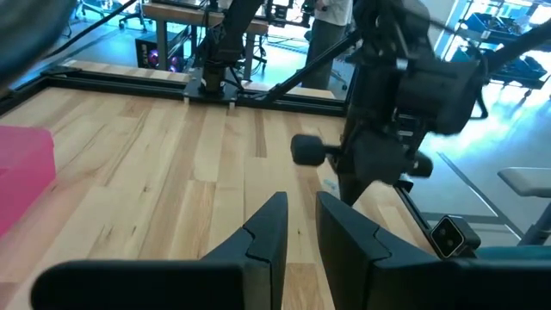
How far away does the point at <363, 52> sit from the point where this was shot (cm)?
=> 28.9 cm.
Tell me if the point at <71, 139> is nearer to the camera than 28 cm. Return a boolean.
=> False
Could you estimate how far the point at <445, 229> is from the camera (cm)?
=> 37.7 cm.
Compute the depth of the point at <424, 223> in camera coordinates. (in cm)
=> 42.9 cm.
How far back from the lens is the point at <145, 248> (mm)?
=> 324 mm.
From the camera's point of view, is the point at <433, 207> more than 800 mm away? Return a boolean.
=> True
